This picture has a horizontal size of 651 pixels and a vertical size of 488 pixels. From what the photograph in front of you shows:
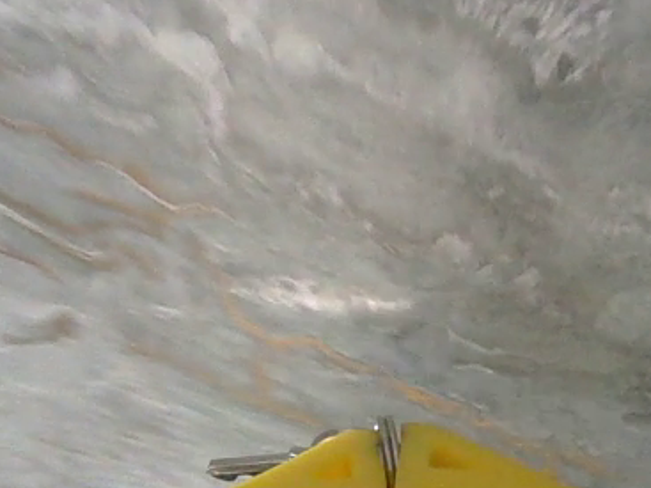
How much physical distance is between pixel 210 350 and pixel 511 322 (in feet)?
0.190

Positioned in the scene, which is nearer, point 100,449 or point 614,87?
point 614,87

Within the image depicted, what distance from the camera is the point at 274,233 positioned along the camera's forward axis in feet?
0.379

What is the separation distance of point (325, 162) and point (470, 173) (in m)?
0.023

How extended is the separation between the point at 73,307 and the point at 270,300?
4.7 centimetres

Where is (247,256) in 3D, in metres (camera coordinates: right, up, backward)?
(-0.013, -0.002, -0.120)

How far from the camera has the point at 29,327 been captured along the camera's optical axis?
15.3 centimetres

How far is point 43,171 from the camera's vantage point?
0.133m

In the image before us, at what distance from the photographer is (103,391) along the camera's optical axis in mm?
150

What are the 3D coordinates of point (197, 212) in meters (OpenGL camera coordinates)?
(-0.022, 0.006, -0.121)

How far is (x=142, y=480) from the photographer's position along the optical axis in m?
0.156

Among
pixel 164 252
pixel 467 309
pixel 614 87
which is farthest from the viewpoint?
pixel 164 252

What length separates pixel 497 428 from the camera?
0.111 meters

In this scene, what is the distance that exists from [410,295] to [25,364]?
9.5cm

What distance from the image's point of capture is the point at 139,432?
0.150 meters

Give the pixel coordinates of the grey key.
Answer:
(256, 464)

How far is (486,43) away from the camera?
0.290 feet

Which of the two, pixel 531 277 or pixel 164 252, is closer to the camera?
pixel 531 277
